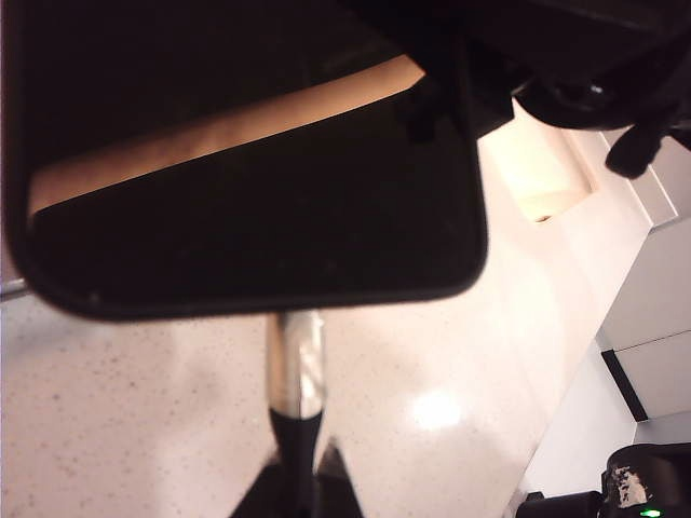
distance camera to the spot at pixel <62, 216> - 6.5 cm.
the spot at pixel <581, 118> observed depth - 14.3 cm.
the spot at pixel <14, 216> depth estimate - 6.3 cm.
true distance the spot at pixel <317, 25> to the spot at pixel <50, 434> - 13.8 cm.
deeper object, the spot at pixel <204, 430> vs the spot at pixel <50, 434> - The spot at pixel <204, 430>.
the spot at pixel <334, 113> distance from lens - 9.0 cm.
